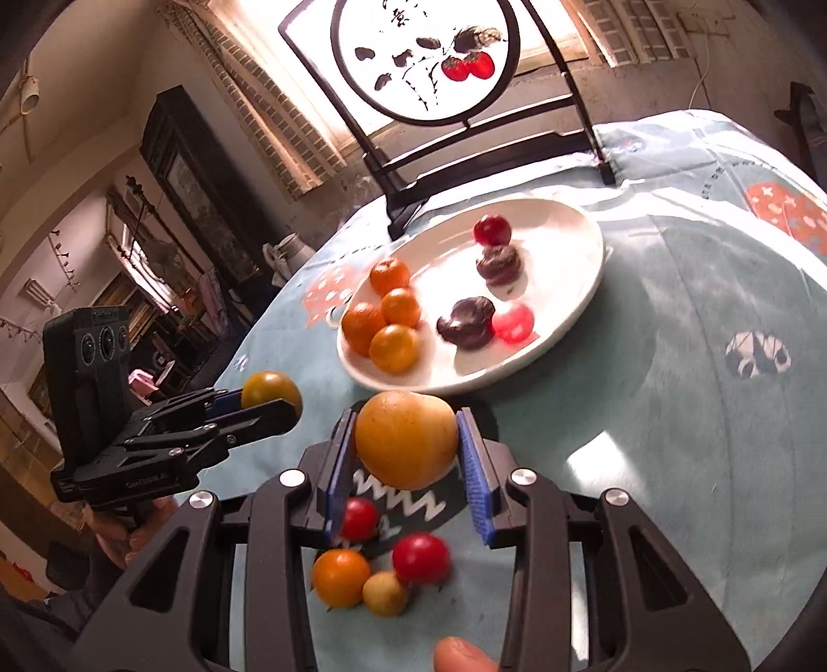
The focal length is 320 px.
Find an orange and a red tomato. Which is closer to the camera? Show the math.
Orange: at (363, 320), depth ≈ 26.6 cm
Red tomato: at (420, 559), depth ≈ 12.8 cm
Depths: 12.8 < 26.6
Closer: red tomato
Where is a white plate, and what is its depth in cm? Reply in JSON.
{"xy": [558, 239], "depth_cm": 26.4}
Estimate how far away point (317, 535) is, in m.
0.064
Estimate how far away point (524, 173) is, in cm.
43.0
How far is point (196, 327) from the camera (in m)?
2.904
